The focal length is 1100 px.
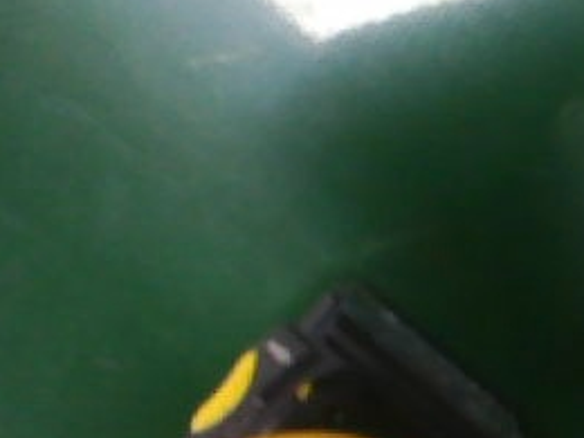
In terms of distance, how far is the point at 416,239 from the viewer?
164 mm

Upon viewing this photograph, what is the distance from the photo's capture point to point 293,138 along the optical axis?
16.6 cm

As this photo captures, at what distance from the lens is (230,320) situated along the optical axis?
171 mm

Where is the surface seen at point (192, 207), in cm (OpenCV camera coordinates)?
(-1.5, -0.2, 17.0)

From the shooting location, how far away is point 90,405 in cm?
17.6

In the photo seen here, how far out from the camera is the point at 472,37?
16.0cm

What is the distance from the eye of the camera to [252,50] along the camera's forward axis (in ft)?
0.543

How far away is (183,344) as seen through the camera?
0.172 meters

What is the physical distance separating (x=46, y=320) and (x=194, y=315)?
0.078 ft

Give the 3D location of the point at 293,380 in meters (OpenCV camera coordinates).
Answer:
(0.000, 0.018, 0.121)

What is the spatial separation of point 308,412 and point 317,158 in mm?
57

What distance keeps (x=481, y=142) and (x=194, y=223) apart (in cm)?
4.5

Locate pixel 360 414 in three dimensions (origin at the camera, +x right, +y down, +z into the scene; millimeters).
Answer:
(8, 22, 123)

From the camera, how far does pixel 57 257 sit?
0.174 m

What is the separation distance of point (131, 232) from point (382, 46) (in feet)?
0.156

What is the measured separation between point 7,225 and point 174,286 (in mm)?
28

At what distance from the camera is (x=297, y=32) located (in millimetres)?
164

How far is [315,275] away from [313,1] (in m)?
0.040
